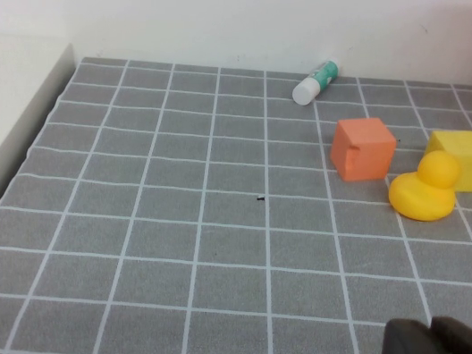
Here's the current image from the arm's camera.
[request] Do you know how wide the orange block at (363, 143) is?
[reply] About 5.1 cm
[request] I want to know how far the orange block at (363, 143) is from the camera.
[reply] About 42.0 cm
